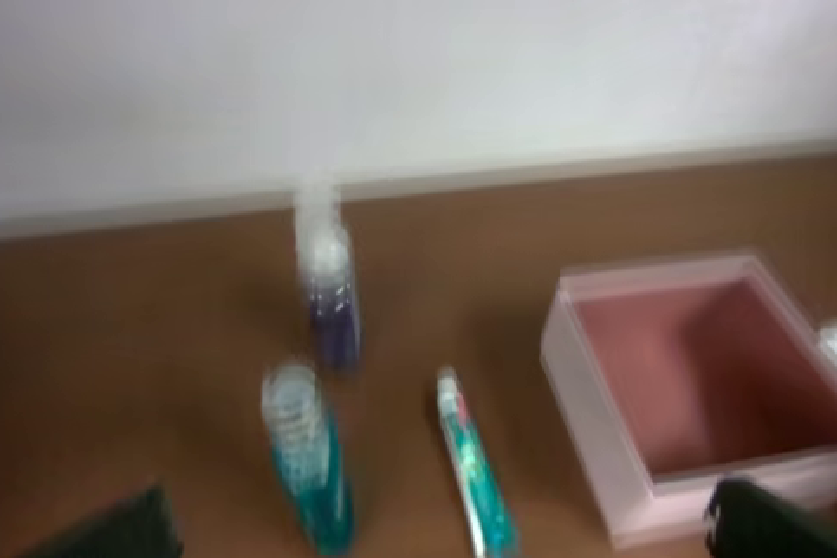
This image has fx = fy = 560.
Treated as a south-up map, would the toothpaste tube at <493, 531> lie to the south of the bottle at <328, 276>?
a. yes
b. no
b
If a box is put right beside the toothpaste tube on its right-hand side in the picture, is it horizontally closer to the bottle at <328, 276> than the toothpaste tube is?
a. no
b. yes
a
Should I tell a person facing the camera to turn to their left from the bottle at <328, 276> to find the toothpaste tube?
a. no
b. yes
b
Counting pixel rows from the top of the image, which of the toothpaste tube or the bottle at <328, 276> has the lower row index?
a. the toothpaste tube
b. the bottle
b
